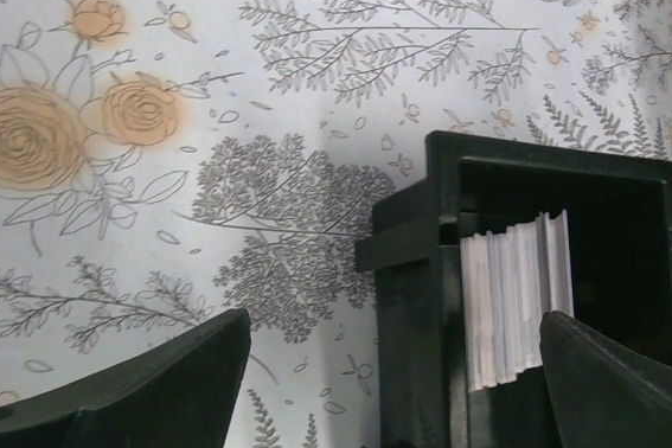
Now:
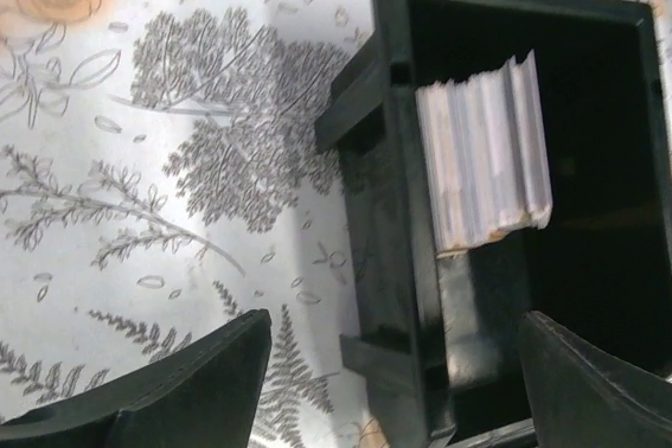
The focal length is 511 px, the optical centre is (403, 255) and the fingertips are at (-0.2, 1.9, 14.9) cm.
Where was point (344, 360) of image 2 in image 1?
out of view
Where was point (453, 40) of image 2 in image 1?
[493, 190]
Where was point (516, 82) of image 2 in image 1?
[549, 234]
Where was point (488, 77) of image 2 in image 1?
[524, 230]
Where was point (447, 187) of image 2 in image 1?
[481, 331]
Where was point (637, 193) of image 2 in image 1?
[654, 326]
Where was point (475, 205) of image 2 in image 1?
[505, 348]
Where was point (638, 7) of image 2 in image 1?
[664, 166]
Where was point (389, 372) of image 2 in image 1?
out of view
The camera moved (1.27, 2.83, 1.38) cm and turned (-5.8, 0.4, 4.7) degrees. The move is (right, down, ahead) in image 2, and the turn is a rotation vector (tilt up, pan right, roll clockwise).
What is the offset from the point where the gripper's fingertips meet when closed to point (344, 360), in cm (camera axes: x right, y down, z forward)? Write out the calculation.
Match in image 1: out of view, so can't triangulate
Depth: about 21.3 cm
Right of the camera = (x - centre x) * depth / focal length = (344 - 403) * 21.3 / 511 = -2.5 cm
Down from the camera = (y - centre y) * depth / focal length = (360 - 255) * 21.3 / 511 = 4.4 cm
Offset = (right, down, depth) - fingertips = (-2.5, 4.4, 21.3) - (-0.2, 1.9, 14.9) = (-2.3, 2.5, 6.4) cm
Is that point where the fingertips would close? no
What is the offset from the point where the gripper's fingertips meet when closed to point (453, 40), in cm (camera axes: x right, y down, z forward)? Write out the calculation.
Match in image 1: (493, 190)
Lens distortion: small
With the camera's turn undone = (493, 190) rotated by (5.8, -0.4, -4.7) degrees = (483, 130)
Shift in y = 130 - 40 = 90 px
Pixels from centre = 130 - 255 = -125 px
Depth = (focal length * move down - pixels from centre * move ahead) / shift = (511 * 2.83 - (-125) * 1.38) / 90 = (1446.13 - (-172.5)) / 90 = 1618.63 / 90 = 18.0 cm
Right of the camera = (x - centre x) * depth / focal length = (453 - 403) * 18.0 / 511 = 1.8 cm
Down from the camera = (y - centre y) * depth / focal length = (40 - 255) * 18.0 / 511 = -7.6 cm
Offset = (right, down, depth) - fingertips = (1.8, -7.6, 18.0) - (-0.2, 1.9, 14.9) = (2.0, -9.5, 3.1) cm
Is that point where the fingertips would close? no
